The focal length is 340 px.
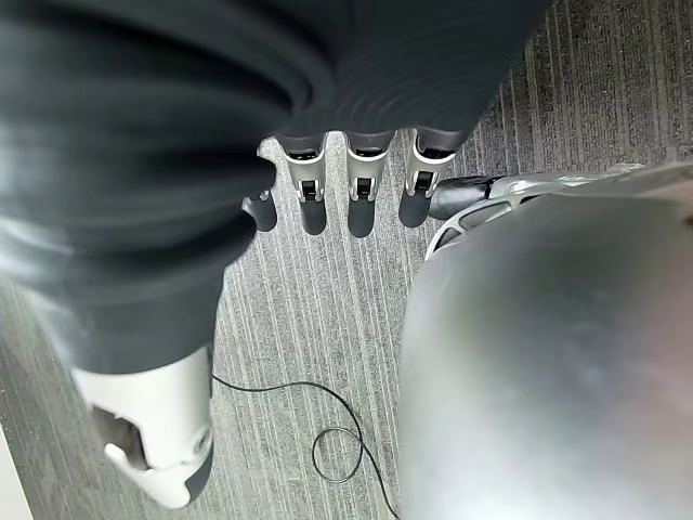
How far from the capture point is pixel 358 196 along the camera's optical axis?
6.94 inches

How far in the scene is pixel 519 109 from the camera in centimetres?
53.2

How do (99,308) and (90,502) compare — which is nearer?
(99,308)

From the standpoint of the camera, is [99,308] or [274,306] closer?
[99,308]

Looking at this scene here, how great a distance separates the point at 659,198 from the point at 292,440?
81.0 centimetres

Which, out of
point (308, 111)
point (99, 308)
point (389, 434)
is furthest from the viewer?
point (389, 434)

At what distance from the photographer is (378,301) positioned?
66.9 cm

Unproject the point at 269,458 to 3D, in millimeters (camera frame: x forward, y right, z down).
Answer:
(835, -148, 439)

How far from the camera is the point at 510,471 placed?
0.358 ft

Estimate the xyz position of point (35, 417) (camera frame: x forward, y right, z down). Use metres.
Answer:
(1.152, -0.996, 0.470)

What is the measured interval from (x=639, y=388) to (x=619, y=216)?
0.068m

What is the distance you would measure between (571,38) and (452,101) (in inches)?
23.79

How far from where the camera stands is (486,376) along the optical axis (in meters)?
0.123

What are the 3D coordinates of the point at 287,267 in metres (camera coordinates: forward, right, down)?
(0.727, -0.091, -0.023)

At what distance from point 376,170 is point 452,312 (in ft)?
0.234

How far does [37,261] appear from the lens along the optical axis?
1.85 inches

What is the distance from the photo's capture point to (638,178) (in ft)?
0.571

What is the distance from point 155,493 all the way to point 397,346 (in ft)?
2.031

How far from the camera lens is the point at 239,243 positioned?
6.9cm

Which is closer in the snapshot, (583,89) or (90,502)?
(583,89)

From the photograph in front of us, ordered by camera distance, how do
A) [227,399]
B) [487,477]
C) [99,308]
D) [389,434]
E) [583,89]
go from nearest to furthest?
[99,308] → [487,477] → [583,89] → [389,434] → [227,399]

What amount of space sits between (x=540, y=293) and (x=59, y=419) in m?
1.441

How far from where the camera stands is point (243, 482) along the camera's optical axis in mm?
881
